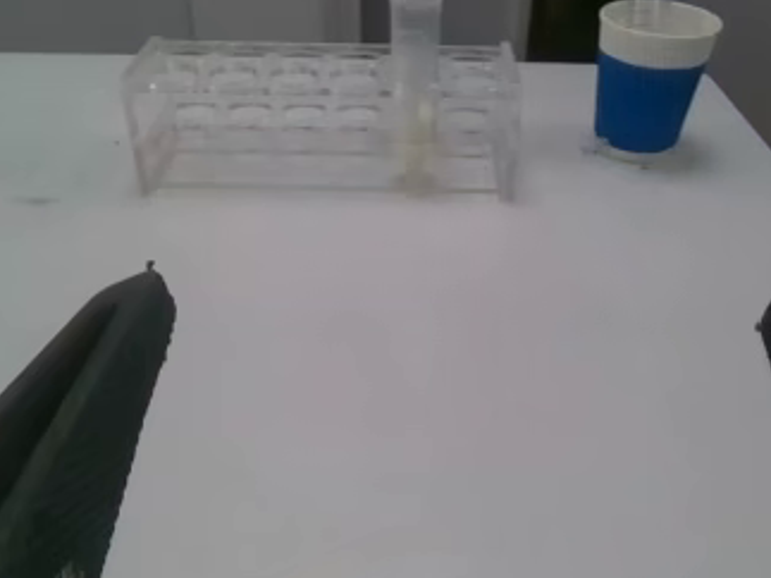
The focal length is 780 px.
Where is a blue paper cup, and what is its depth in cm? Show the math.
Location: (655, 34)
Opposite edges: (654, 153), (662, 2)
Apparent size = sqrt((662 - 654)**2 + (153 - 2)**2) = 151 px
Real size ~ 9.9 cm
Depth = focal length * real size / apparent size = 780 * 9.9 / 151 = 51.1 cm
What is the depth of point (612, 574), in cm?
28.4
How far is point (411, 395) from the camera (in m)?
0.355
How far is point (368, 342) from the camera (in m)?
0.383
